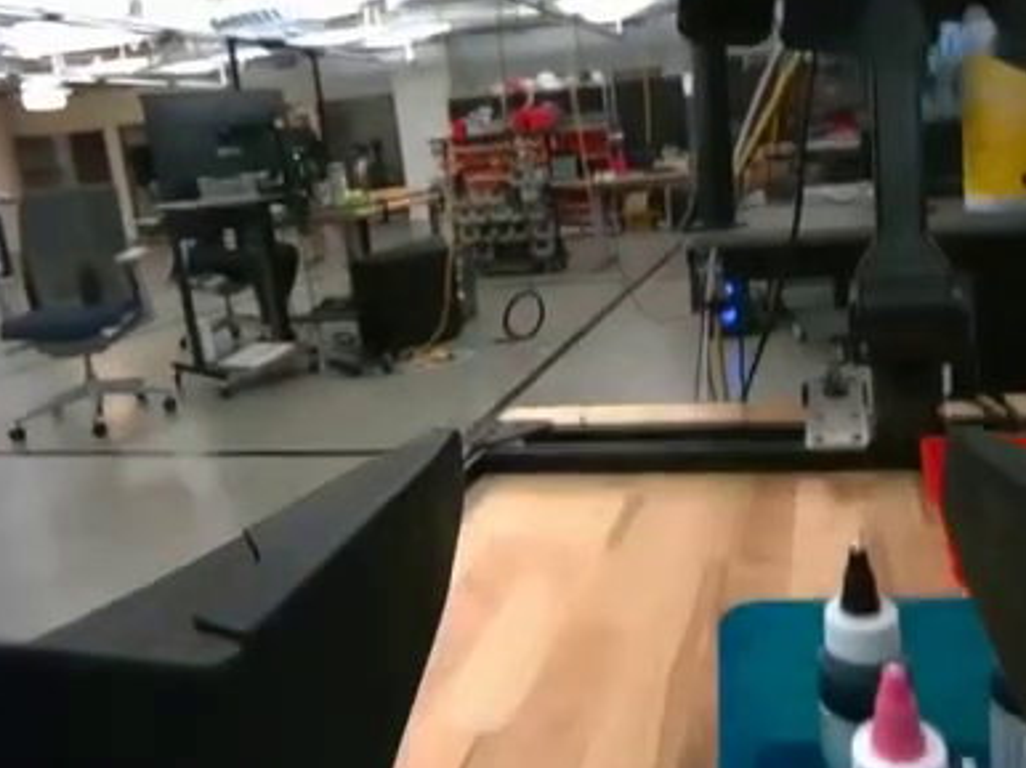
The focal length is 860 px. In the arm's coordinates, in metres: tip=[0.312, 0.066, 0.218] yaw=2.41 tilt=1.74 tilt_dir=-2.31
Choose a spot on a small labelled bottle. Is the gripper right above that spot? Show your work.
Small labelled bottle: at (862, 615)
Where the gripper would land: below the picture
Gap right in the picture: about 0.060 m
Gap up in the picture: about 0.187 m
Picture right, in the arm's axes = (cos(yaw), sin(yaw)) = (cos(2.41), sin(2.41)) = (-0.744, 0.668)
Picture up, in the arm's axes = (-sin(yaw), cos(yaw)) = (-0.668, -0.744)
Move = gap right * picture right + gap up * picture up = 0.060 * (-0.744, 0.668) + 0.187 * (-0.668, -0.744) = (-0.170, -0.099) m
Target = tip + move = (0.312, 0.066) + (-0.170, -0.099) = (0.142, -0.033) m
Length of the move = sqrt((-0.170)^2 + (-0.099)^2) = 0.197 m
Lined up (within 0.02 m)? 0.197 >= 0.02, so no
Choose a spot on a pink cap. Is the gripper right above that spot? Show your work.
Pink cap: at (897, 726)
Where the gripper would land: below the picture
Gap right in the picture: about 0.052 m
Gap up in the picture: about 0.115 m
Picture right, in the arm's axes = (cos(yaw), sin(yaw)) = (cos(2.41), sin(2.41)) = (-0.744, 0.668)
Picture up, in the arm's axes = (-sin(yaw), cos(yaw)) = (-0.668, -0.744)
Move = gap right * picture right + gap up * picture up = 0.052 * (-0.744, 0.668) + 0.115 * (-0.668, -0.744) = (-0.116, -0.051) m
Target = tip + move = (0.312, 0.066) + (-0.116, -0.051) = (0.196, 0.015) m
Length of the move = sqrt((-0.116)^2 + (-0.051)^2) = 0.127 m
Lined up (within 0.02 m)? 0.127 >= 0.02, so no
